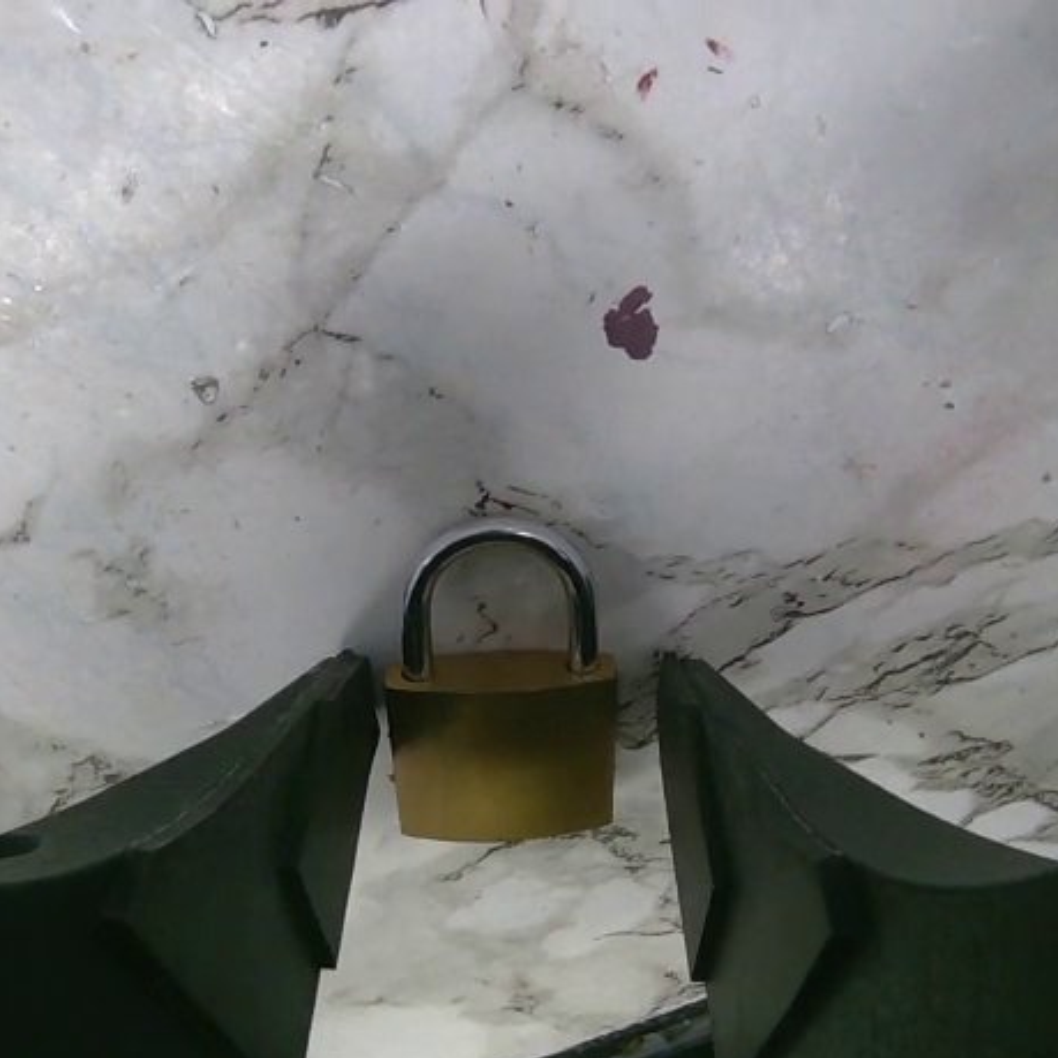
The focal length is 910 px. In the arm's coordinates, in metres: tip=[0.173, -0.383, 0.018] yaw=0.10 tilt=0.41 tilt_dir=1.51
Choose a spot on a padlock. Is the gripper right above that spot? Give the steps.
Padlock: at (503, 750)
Going straight down, the gripper lands at: (515, 678)
Offset right in the image ≈ -0.003 m
Offset up in the image ≈ -0.007 m
Image right, in the arm's axes = (cos(yaw), sin(yaw)) = (cos(0.10), sin(0.10)) = (0.995, 0.100)
Image up, in the arm's axes = (-sin(yaw), cos(yaw)) = (-0.100, 0.995)
Move = offset right × image right + offset up × image up = -0.003 × (0.995, 0.100) + (-0.007) × (-0.100, 0.995) = (-0.002, -0.007) m
Target = tip + move = (0.173, -0.383) + (-0.002, -0.007) = (0.171, -0.390) m
Length of the move = √((-0.002)² + (-0.007)²) = 0.007 m
Lined up (within 0.02 m)? 0.007 < 0.02, so yes
